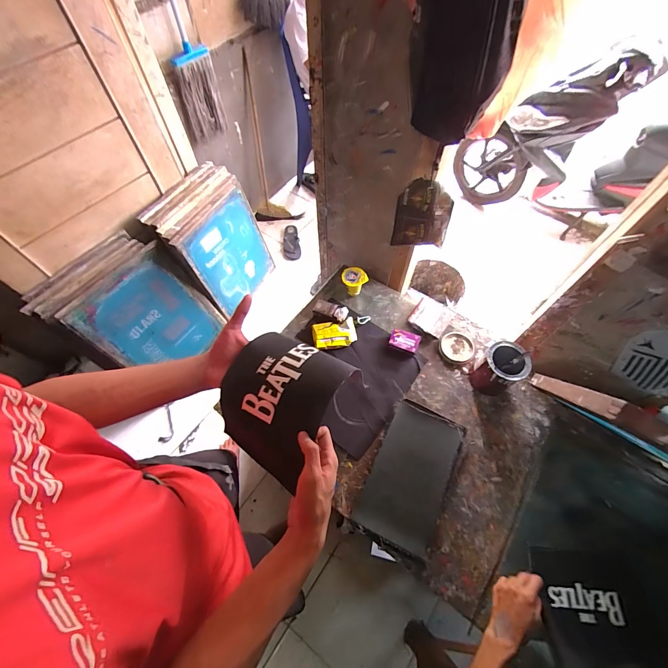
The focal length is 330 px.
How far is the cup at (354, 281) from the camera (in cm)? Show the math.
Endpoints: (354, 266), (354, 296)
Actual size ≈ 9.8 cm
Size in the image = 296 - 266 = 30 px
Depth = focal length · actual size / size in the image = 330 · 9.8 / 30 = 107.8 cm
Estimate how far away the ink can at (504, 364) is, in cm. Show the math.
Endpoints: (519, 346), (483, 394)
Actual size ≈ 16.4 cm
Size in the image = √((519 - 483)² + (394 - 346)²) = 60 px
Depth = focal length · actual size / size in the image = 330 · 16.4 / 60 = 90.2 cm
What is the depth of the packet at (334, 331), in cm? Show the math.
Endpoints: (312, 338), (355, 330)
Actual size ≈ 13.6 cm
Size in the image = √((355 - 312)² + (338 - 330)²) = 44 px
Depth = focal length · actual size / size in the image = 330 · 13.6 / 44 = 102.0 cm
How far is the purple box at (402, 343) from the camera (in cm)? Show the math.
Endpoints: (390, 336), (418, 346)
Actual size ≈ 9.3 cm
Size in the image = √((418 - 390)² + (346 - 336)²) = 30 px
Depth = focal length · actual size / size in the image = 330 · 9.3 / 30 = 102.3 cm
